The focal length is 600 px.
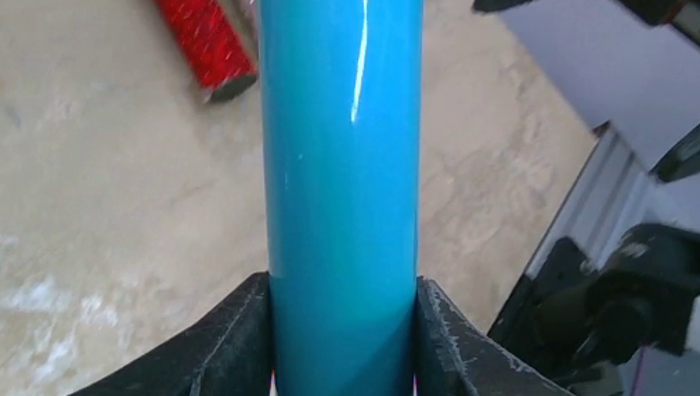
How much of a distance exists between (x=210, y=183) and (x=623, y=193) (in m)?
0.470

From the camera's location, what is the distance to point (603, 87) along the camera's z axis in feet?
2.179

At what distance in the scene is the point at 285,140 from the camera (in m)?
0.115

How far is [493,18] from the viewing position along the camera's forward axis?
2.140 ft

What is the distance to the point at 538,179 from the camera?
1.930 ft

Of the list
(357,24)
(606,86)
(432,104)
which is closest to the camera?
(357,24)

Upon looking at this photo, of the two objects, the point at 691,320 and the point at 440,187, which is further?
the point at 440,187

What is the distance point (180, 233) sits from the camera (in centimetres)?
37.7

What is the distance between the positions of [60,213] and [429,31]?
38.3 centimetres

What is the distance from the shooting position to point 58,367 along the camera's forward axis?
12.49 inches

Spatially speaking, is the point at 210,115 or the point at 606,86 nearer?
the point at 210,115

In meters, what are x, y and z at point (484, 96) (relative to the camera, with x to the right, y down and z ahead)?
(0.136, -0.102, 0.592)

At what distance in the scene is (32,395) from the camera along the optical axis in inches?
12.07

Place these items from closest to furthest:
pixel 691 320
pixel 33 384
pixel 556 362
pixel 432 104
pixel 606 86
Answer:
pixel 33 384, pixel 691 320, pixel 556 362, pixel 432 104, pixel 606 86

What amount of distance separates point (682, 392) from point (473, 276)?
0.270m

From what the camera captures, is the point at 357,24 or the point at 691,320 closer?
the point at 357,24

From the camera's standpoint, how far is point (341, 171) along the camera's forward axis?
0.114 meters

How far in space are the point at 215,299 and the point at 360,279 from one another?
0.896 feet

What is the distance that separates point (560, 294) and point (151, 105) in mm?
345

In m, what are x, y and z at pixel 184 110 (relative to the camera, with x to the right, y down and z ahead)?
(-0.113, -0.060, 0.411)

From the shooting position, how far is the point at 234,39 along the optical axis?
1.357ft

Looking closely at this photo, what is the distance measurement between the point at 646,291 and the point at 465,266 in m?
0.144

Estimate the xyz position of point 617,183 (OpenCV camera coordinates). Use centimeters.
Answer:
(30.1, -1.6, 65.4)
